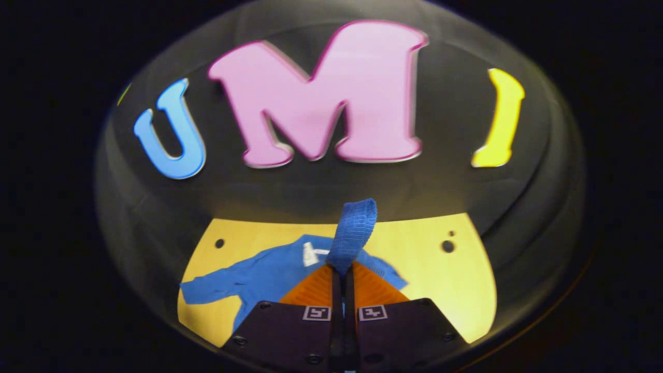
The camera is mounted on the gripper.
Along the viewing direction, how far away is the point at (312, 233), in cm? Answer: ~56.0 cm
is the point at (304, 214) further away than 30 cm from cam Answer: yes
Measure how far the point at (449, 215) and the point at (301, 139) are from each other. In cm, please. Answer: ~60.0 cm
